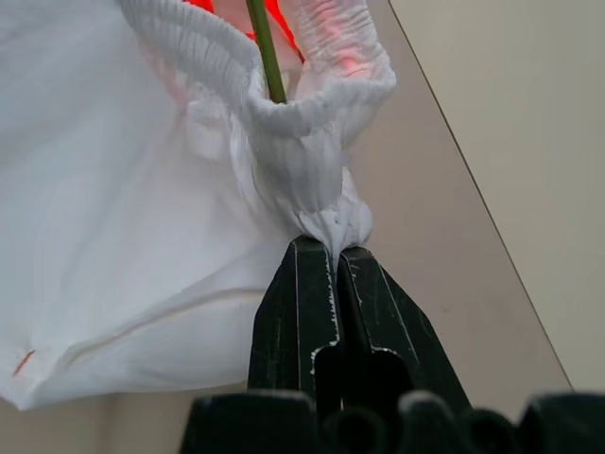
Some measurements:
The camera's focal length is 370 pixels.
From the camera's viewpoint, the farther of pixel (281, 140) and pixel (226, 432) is pixel (281, 140).
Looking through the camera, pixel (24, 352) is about 6 inches away.
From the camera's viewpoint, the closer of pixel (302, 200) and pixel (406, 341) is pixel (406, 341).
